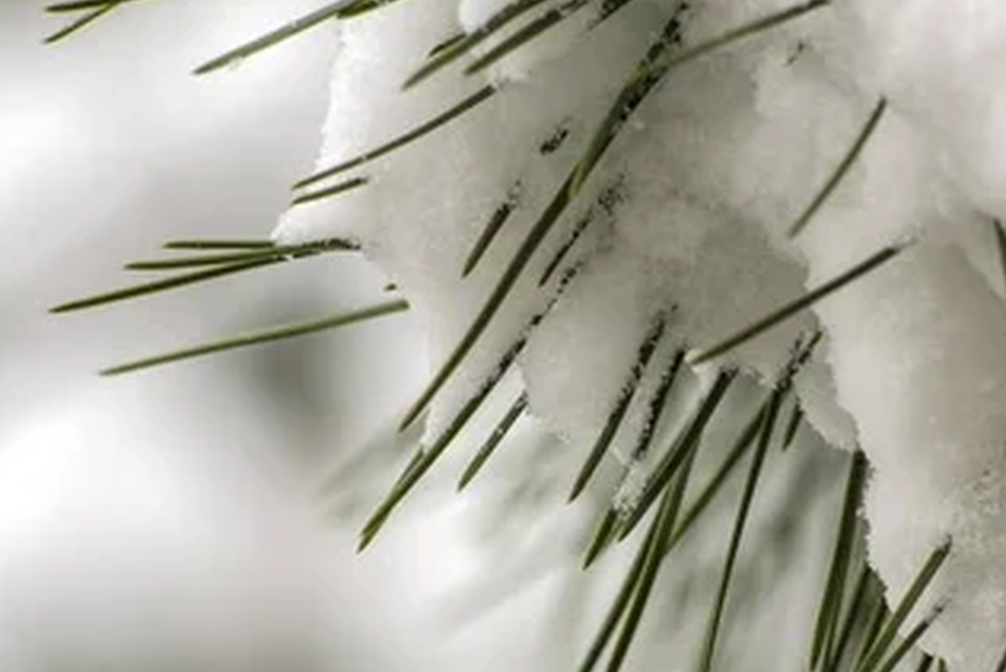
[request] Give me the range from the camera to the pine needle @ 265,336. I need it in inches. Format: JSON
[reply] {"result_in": 9.6}
